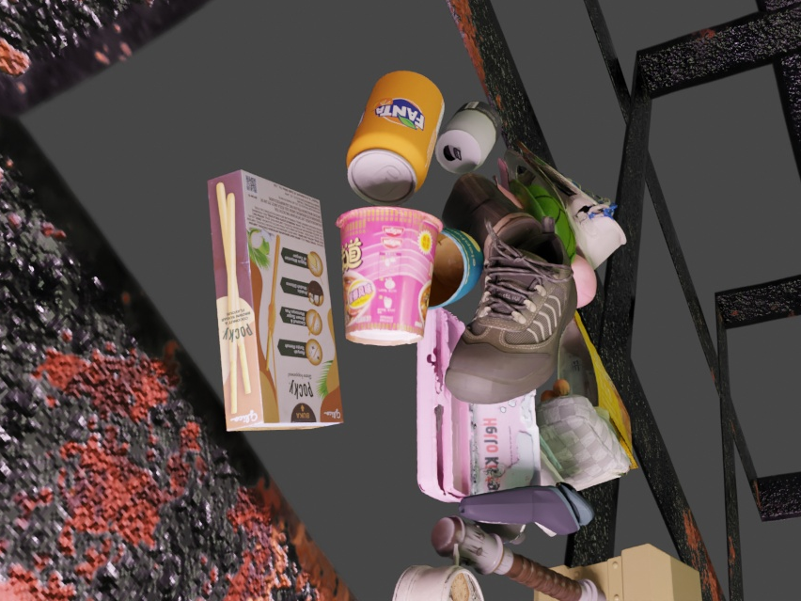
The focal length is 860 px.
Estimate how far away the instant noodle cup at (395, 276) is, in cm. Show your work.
Edge pixels: (388, 206), (388, 346)
Real span: about 12.7 cm
Span in pixels = 346 - 206 = 140 px
Distance from the camera = focal length * real span / span in pixels = 860 * 12.7 / 140 = 78.0 cm
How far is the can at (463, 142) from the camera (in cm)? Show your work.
Edge pixels: (488, 103), (448, 171)
Real span: about 9.9 cm
Span in pixels = sqrt((488 - 448)^2 + (171 - 103)^2) = 79 px
Distance from the camera = focal length * real span / span in pixels = 860 * 9.9 / 79 = 107.8 cm
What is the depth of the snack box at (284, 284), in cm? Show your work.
Edge pixels: (257, 175), (280, 430)
Real span: about 19.6 cm
Span in pixels = sqrt((280 - 257)^2 + (430 - 175)^2) = 256 px
Distance from the camera = focal length * real span / span in pixels = 860 * 19.6 / 256 = 65.8 cm
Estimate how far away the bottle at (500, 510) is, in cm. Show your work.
Edge pixels: (461, 514), (531, 514)
Real span: about 7.6 cm
Span in pixels = 531 - 461 = 70 px
Distance from the camera = focal length * real span / span in pixels = 860 * 7.6 / 70 = 93.4 cm
